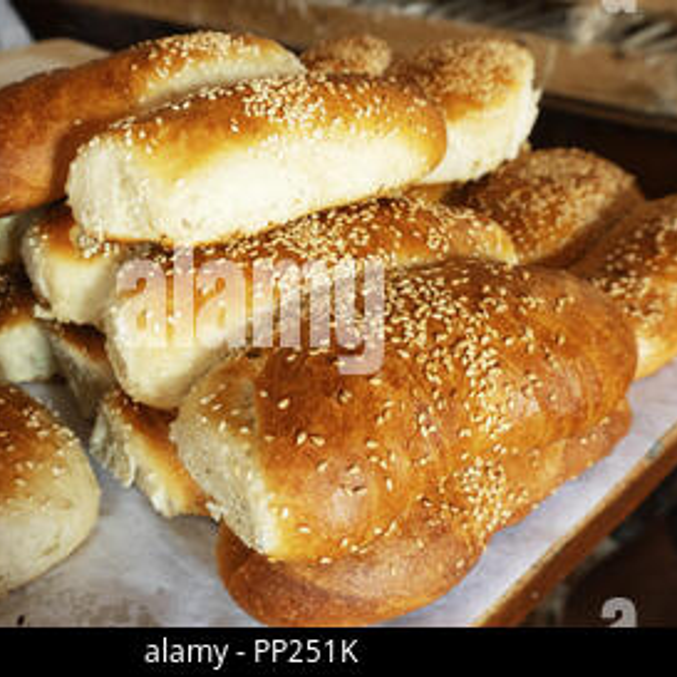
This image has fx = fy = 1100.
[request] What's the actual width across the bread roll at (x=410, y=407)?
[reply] 3.6 inches
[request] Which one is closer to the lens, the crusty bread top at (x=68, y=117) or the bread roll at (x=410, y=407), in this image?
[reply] the bread roll
